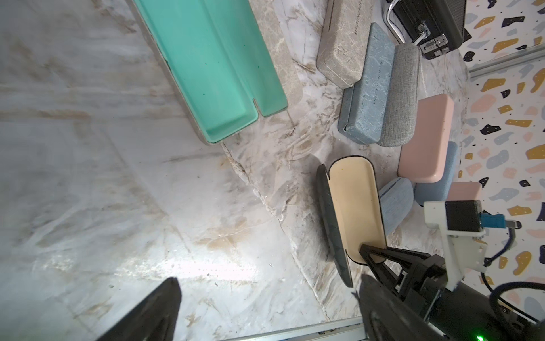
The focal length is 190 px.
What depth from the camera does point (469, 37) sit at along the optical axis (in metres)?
0.59

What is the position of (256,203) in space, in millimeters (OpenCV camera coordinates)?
(-15, 29, 222)

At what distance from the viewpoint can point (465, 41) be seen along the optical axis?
599 mm

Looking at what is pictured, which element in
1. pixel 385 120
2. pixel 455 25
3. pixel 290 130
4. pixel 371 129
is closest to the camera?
pixel 290 130

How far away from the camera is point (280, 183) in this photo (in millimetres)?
240

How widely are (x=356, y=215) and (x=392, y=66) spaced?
235 mm

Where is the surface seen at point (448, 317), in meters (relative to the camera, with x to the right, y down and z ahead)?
(0.188, 0.137, 0.200)

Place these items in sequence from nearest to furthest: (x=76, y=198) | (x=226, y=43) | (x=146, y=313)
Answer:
(x=146, y=313) → (x=76, y=198) → (x=226, y=43)

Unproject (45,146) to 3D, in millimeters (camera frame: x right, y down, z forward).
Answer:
(-155, -20, 133)

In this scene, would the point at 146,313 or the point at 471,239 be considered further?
the point at 471,239

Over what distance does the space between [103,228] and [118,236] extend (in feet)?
0.04

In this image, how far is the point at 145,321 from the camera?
70mm

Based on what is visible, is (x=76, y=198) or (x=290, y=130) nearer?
(x=76, y=198)

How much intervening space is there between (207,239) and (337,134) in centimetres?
23.0

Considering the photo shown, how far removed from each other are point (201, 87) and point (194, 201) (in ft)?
0.34

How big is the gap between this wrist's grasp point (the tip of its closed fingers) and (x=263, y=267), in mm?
145

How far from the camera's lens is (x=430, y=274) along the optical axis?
225 mm

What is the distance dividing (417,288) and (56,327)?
0.34m

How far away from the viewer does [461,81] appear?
1.952 ft

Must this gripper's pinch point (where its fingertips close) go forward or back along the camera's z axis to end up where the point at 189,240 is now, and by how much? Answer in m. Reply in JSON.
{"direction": "forward", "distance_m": 0.089}

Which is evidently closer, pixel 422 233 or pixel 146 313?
pixel 146 313

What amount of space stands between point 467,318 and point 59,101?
0.40 m

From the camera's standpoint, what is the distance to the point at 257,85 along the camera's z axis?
0.17m

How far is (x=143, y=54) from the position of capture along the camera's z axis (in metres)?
0.16

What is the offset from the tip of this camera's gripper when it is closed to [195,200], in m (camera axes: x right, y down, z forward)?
(-0.072, -0.029, 0.091)

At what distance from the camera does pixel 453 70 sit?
55.7 centimetres

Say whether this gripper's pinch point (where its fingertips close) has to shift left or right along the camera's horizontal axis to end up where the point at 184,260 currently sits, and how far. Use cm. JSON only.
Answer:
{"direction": "left", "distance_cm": 8.1}
